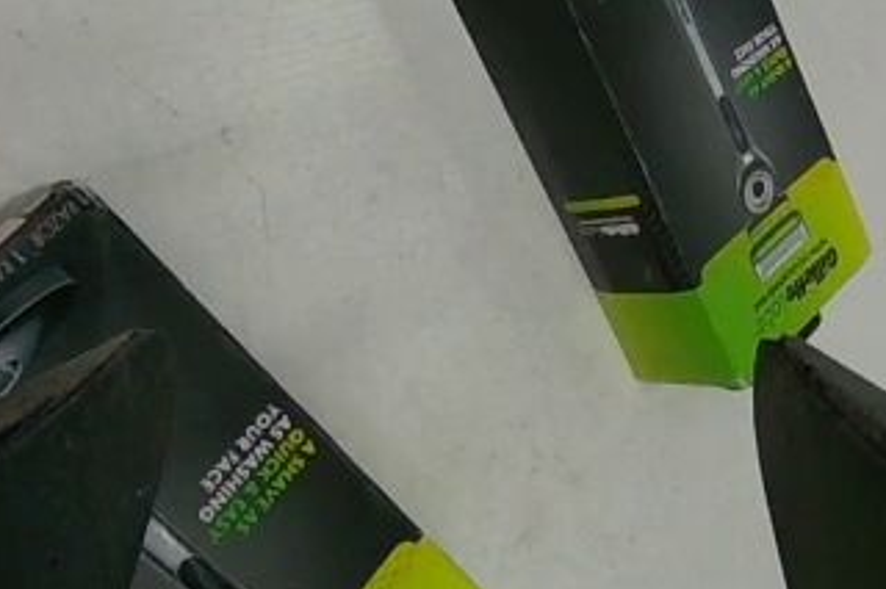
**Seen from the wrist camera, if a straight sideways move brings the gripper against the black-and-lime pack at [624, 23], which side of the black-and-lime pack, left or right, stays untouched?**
Right.

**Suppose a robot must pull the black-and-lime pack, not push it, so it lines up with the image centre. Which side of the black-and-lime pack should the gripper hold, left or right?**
Left.

